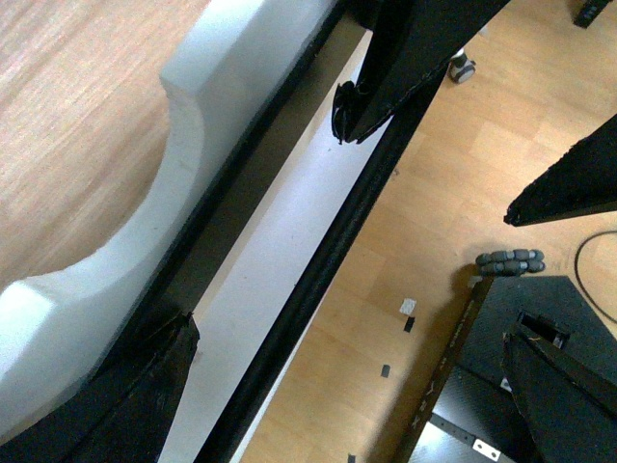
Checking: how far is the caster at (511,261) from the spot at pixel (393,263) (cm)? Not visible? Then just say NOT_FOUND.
Just about 26 cm.
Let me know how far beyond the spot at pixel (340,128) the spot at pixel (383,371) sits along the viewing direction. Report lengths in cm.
Looks like 80 cm.
